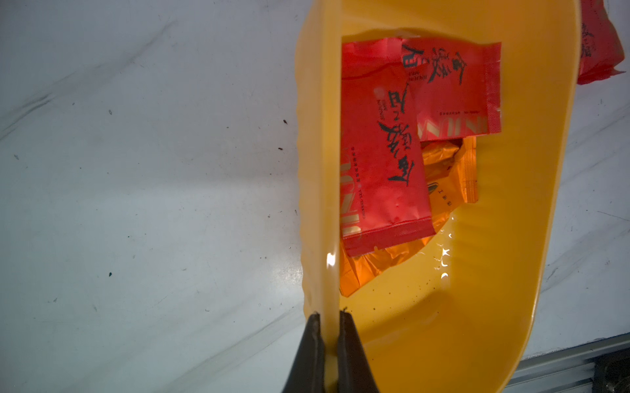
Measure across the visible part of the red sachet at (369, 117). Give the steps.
Physical size ≈ 12.9 cm
Edge pixels: (357, 42), (390, 246)
Apparent size = √((390 − 357)² + (246 − 42)²) = 207 px
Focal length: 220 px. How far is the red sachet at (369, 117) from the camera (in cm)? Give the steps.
Depth = focal length × physical size ÷ apparent size = 220 × 12.9 ÷ 207 = 13.7 cm
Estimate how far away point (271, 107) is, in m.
0.18
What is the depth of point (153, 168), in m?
0.17
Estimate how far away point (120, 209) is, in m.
0.17
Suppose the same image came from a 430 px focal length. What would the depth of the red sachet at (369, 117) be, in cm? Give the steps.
Depth = focal length × physical size ÷ apparent size = 430 × 12.9 ÷ 207 = 26.8 cm
